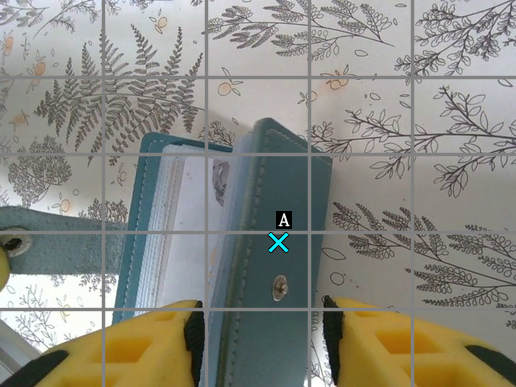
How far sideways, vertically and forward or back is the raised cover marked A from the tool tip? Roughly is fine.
0 cm to the right; 1 cm up; 2 cm forward.

